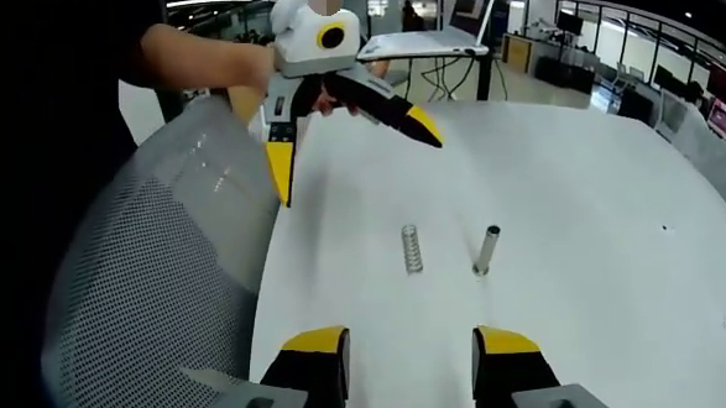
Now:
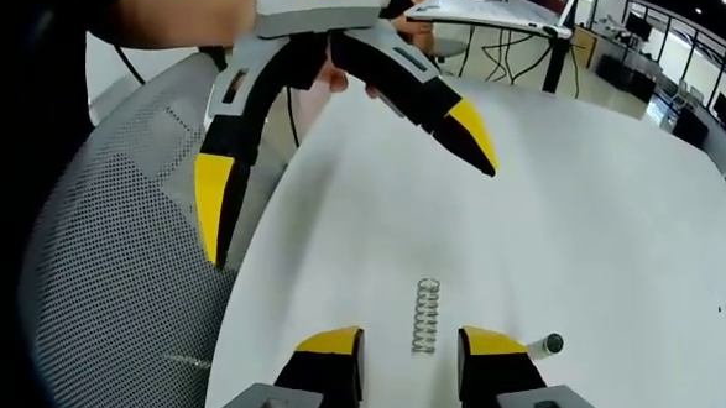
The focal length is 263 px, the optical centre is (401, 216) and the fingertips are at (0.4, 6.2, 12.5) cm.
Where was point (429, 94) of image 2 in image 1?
[394, 104]
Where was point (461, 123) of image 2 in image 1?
[416, 118]
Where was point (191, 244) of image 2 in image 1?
[210, 261]
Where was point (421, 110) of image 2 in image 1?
[390, 116]
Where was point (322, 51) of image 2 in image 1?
[319, 87]
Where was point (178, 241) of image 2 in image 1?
[200, 259]
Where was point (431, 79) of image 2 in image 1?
[393, 96]
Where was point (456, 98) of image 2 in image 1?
[410, 105]
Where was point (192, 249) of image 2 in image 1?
[211, 265]
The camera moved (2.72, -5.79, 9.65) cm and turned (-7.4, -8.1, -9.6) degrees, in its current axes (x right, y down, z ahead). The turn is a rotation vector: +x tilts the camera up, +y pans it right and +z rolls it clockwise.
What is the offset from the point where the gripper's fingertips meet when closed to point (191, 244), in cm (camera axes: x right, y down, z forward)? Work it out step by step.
In image 1: (210, 261)
Lens distortion: too large to triangulate
Depth ~ 17.4 cm
Right of the camera ~ -18.5 cm
Down from the camera ~ 2.4 cm
From the fingertips = (right, down, depth) - fingertips = (-18.5, 2.4, 17.4) - (0.4, 6.2, 12.5) = (-18.9, -3.8, 4.9) cm
Between the fingers? no
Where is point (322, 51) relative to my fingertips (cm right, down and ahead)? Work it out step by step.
In image 1: (319, 87)
Lens distortion: too large to triangulate
Depth ~ 13.9 cm
Right of the camera ~ -5.1 cm
Down from the camera ~ -10.6 cm
From the fingertips = (right, down, depth) - fingertips = (-5.1, -10.6, 13.9) - (0.4, 6.2, 12.5) = (-5.5, -16.8, 1.4) cm
Between the fingers? no
